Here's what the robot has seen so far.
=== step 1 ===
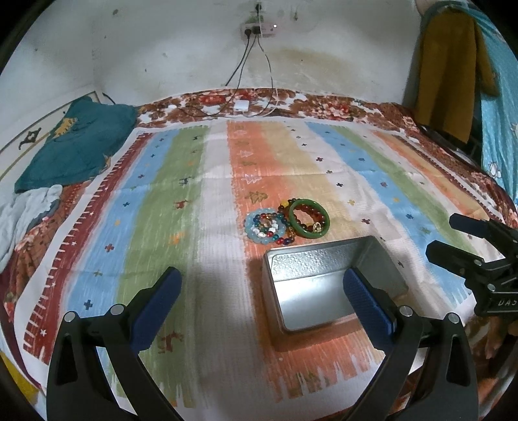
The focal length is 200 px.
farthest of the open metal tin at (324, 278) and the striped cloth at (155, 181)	striped cloth
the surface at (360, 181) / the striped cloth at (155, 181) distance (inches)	18.6
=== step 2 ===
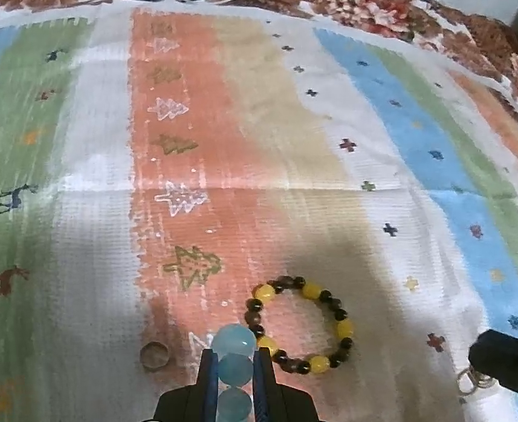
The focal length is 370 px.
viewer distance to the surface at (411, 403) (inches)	9.2
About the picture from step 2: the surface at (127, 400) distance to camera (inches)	7.5
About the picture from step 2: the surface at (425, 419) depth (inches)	8.9
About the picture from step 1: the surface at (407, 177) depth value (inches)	19.0
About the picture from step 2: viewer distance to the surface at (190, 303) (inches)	9.7
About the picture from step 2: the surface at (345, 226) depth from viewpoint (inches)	13.1
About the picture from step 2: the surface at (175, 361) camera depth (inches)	8.5
